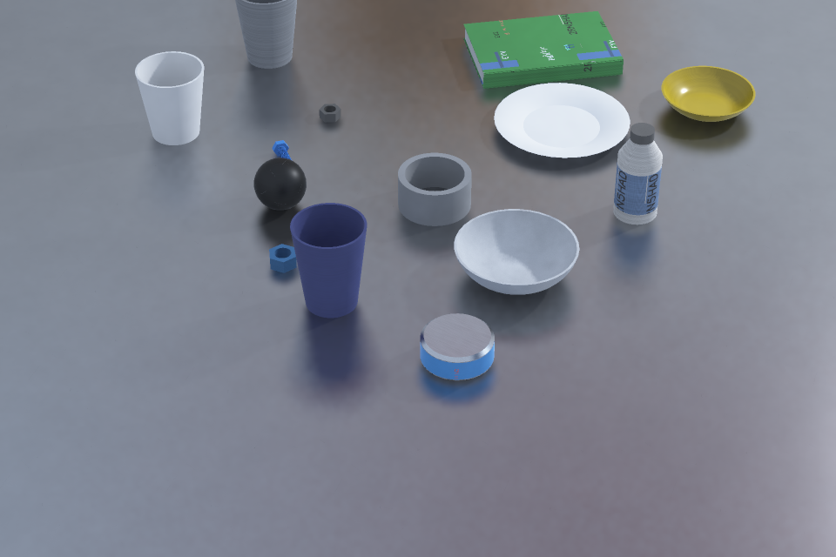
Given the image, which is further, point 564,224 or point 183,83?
point 183,83

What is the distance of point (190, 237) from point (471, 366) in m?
0.439

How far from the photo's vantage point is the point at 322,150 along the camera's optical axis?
2363mm

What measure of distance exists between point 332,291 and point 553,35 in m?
0.679

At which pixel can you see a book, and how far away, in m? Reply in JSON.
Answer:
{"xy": [542, 50], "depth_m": 2.517}

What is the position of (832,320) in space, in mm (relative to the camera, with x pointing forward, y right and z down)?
(2086, 488, 50)

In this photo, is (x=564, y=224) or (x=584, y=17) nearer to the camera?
(x=564, y=224)

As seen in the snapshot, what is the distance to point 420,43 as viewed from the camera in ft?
8.457

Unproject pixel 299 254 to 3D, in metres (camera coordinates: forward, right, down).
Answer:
(2.039, -0.137, -0.028)

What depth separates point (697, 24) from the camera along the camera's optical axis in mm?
2620

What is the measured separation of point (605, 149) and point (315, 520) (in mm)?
746

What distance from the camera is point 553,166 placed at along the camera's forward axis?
7.656 ft

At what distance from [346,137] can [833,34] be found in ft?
2.481

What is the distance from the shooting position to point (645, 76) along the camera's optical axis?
250.8 centimetres

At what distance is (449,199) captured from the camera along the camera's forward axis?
2211 millimetres

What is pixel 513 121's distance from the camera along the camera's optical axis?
7.874 ft

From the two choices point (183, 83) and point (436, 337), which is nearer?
point (436, 337)

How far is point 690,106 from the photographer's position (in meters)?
2.439
